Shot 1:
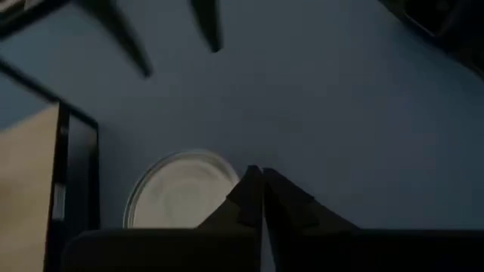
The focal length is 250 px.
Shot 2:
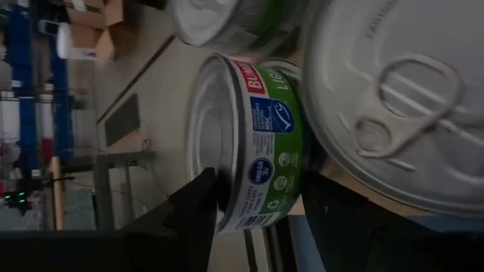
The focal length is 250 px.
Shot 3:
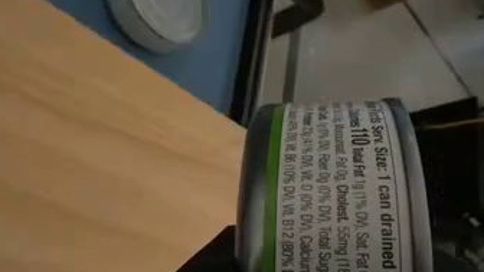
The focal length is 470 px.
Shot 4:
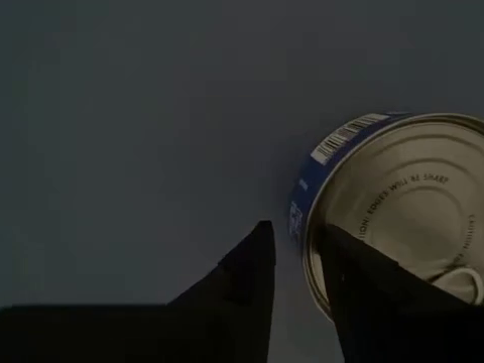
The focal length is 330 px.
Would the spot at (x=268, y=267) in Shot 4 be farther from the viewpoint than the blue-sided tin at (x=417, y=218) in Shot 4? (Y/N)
N
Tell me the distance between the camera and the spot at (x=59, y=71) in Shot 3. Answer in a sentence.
The spot at (x=59, y=71) in Shot 3 sits 29.2 centimeters from the camera.
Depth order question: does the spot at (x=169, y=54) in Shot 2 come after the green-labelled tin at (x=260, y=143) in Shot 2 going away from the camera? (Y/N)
Y
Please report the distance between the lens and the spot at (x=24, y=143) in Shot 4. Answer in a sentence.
In camera coordinates, the spot at (x=24, y=143) in Shot 4 has a depth of 12.4 centimeters.
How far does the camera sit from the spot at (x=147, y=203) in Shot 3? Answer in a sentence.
The distance between the lens and the spot at (x=147, y=203) in Shot 3 is 31.8 centimeters.
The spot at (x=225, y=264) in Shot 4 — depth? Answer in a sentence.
The depth of the spot at (x=225, y=264) in Shot 4 is 7.6 centimeters.
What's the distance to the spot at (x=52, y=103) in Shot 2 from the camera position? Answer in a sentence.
The distance between the camera and the spot at (x=52, y=103) in Shot 2 comes out to 399.7 centimeters.
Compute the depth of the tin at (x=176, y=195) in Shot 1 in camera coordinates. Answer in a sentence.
In camera coordinates, the tin at (x=176, y=195) in Shot 1 has a depth of 18.9 centimeters.
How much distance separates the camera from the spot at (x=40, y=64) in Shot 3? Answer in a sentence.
Seen from the camera, the spot at (x=40, y=64) in Shot 3 lies at a depth of 28.3 centimeters.
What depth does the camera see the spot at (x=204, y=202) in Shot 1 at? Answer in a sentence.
The photo places the spot at (x=204, y=202) in Shot 1 at a depth of 17.8 centimeters.
